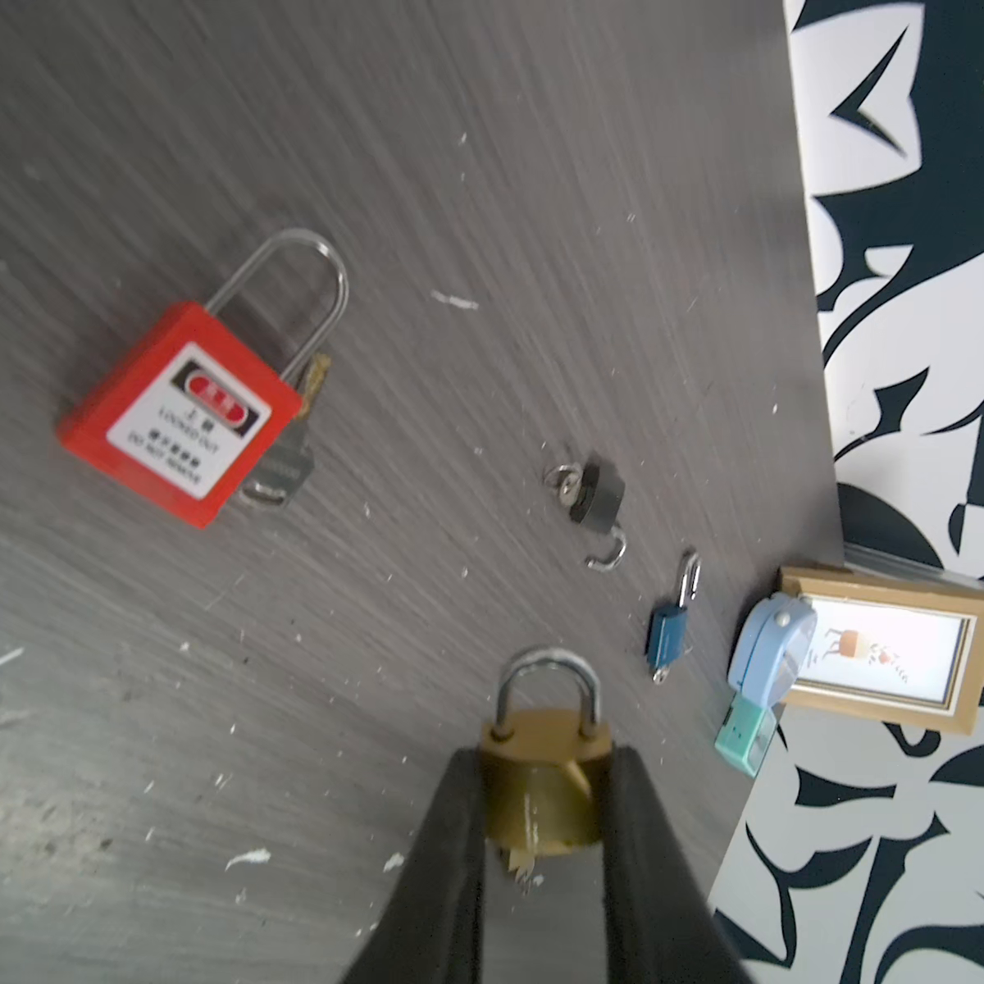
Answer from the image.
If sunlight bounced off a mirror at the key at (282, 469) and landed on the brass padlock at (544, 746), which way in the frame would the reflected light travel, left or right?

Right.

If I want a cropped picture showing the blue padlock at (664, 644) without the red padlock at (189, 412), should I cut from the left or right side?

Left.

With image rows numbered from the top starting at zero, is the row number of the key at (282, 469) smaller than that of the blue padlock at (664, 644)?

Yes.

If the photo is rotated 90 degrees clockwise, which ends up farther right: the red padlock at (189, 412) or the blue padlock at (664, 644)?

The red padlock.

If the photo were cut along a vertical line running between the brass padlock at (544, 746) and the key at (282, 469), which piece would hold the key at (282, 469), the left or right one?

Left.

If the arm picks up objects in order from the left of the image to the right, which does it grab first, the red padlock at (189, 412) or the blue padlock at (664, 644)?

The red padlock.

